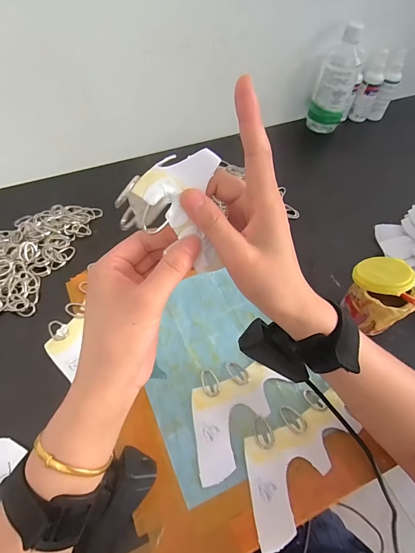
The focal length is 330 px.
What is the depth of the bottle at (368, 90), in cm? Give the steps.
Endpoints: (385, 48), (356, 122)
True size ≈ 16.7 cm
Apparent size = √((385 - 356)² + (122 - 48)²) = 79 px
Depth = focal length · true size / apparent size = 330 · 16.7 / 79 = 69.8 cm
